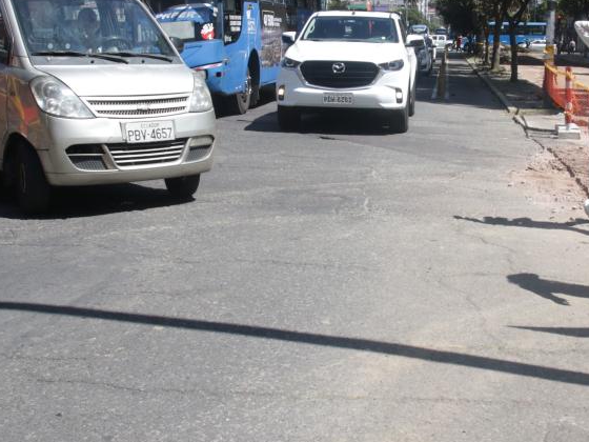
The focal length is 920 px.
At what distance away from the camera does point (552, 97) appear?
20502 millimetres

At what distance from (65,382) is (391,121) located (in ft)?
37.7

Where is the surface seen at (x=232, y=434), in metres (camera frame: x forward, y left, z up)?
(3.86, 0.24, -0.86)

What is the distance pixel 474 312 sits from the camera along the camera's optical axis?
5.50 m

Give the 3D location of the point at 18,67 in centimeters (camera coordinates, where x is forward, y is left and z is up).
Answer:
(796, 230, 129)

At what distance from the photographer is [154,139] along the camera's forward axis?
8.05 metres

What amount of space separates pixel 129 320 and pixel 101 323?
15 cm

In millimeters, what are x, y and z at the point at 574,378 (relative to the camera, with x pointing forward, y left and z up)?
(4465, -1372, -772)

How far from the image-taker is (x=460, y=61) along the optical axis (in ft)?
187

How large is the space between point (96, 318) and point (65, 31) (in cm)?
392

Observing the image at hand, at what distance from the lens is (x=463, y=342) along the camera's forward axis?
496cm

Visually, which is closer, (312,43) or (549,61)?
(312,43)

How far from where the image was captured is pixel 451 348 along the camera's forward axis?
4.85 meters

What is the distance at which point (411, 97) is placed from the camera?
16666 mm

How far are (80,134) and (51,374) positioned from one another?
3.52 m

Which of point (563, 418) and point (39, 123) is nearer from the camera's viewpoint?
point (563, 418)

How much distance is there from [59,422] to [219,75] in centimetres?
1266

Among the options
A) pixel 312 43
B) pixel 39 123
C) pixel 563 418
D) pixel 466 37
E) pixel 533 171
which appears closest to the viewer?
pixel 563 418

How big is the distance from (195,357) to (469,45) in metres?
69.1

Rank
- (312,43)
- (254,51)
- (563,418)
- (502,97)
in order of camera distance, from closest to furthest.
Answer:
1. (563,418)
2. (312,43)
3. (254,51)
4. (502,97)

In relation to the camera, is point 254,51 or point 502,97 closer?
point 254,51

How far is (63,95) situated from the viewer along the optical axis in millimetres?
7724

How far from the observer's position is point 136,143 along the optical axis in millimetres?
7962
